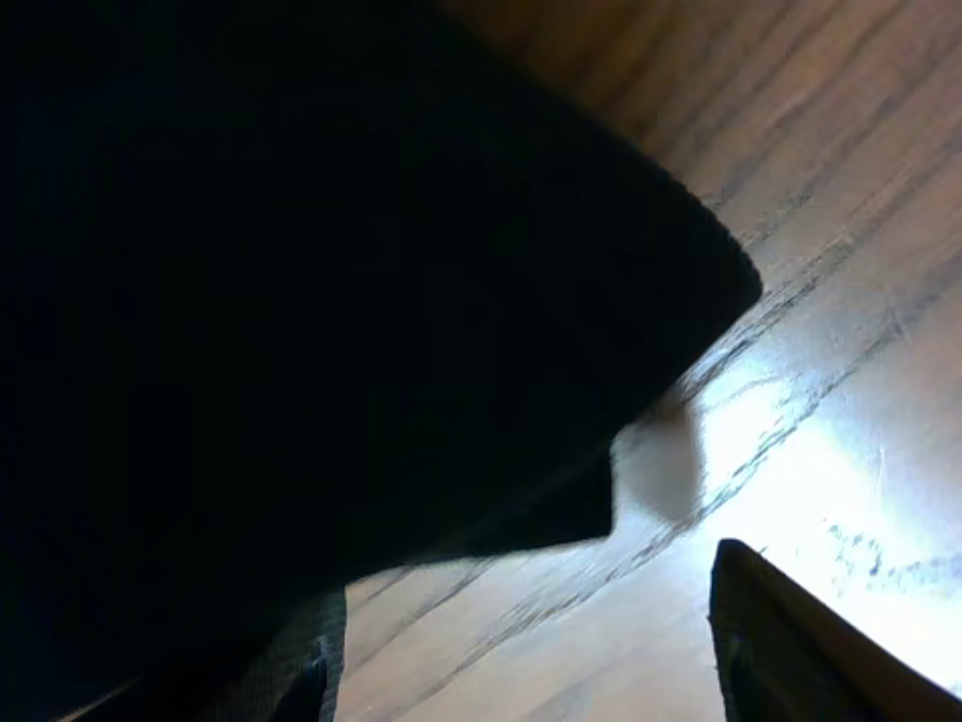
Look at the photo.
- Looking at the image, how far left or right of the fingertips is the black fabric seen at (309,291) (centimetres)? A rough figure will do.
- Estimate: 3 cm left.
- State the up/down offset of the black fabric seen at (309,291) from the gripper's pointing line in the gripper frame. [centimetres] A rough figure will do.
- A correction of 5 cm up.
